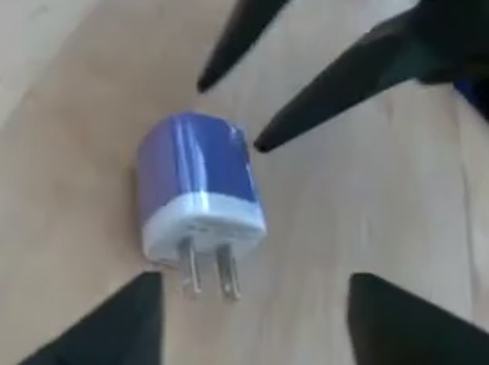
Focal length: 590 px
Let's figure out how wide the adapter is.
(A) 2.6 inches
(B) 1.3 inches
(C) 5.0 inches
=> B
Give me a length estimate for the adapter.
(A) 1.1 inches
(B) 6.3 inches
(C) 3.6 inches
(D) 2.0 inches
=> D
